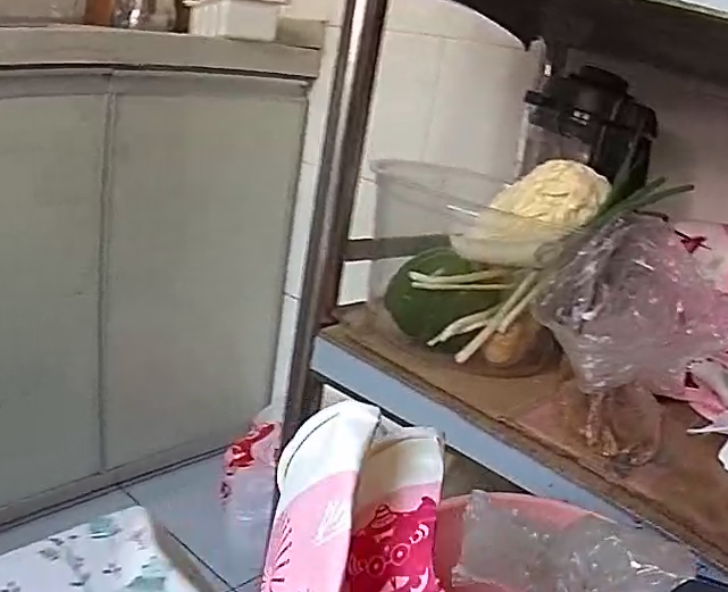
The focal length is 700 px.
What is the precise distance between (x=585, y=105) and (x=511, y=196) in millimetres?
178

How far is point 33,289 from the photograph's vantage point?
919 mm

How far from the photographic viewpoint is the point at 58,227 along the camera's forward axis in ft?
3.024

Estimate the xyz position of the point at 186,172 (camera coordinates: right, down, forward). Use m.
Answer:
(-0.268, -0.200, 1.058)

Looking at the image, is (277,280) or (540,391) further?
(277,280)

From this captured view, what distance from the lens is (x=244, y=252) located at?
1.198m

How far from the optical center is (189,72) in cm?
100.1

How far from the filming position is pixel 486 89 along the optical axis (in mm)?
975

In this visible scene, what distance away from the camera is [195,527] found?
111.2cm

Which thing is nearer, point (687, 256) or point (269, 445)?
point (687, 256)

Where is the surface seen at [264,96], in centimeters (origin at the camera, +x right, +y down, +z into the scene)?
(-15.8, -33.6, 112.3)

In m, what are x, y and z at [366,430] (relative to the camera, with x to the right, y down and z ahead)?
(0.001, 0.029, 0.148)

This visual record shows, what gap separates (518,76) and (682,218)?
0.302 m

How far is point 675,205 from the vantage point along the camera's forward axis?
2.632 ft

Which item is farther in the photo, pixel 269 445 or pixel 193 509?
pixel 193 509

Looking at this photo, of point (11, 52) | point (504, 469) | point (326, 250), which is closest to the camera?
point (504, 469)

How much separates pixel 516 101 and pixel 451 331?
48.0 centimetres

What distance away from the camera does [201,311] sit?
1171 millimetres

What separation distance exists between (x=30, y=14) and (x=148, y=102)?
1.939 feet

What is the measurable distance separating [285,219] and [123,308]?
34.0 cm

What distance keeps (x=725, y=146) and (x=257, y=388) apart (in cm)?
93.9

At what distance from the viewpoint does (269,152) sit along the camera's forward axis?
3.838 feet

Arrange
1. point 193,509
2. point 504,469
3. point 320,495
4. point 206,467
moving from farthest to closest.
point 206,467
point 193,509
point 504,469
point 320,495
